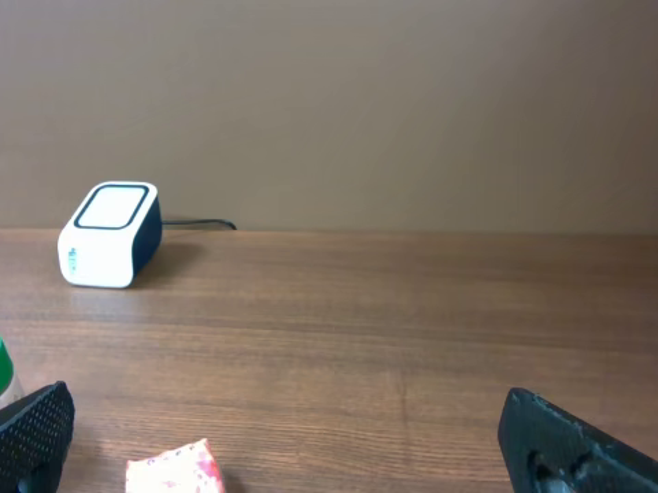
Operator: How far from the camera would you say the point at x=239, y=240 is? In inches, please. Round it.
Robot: Approx. 24 inches.
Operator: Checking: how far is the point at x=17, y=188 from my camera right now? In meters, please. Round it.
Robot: Approx. 0.60 meters.
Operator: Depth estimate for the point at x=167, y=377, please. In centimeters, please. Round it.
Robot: Approx. 36 centimeters.
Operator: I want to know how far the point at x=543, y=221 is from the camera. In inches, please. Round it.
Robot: Approx. 25 inches.
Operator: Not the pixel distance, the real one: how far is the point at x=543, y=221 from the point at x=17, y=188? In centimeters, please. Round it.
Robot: Approx. 74 centimeters.
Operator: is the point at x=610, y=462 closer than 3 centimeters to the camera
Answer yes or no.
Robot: No.
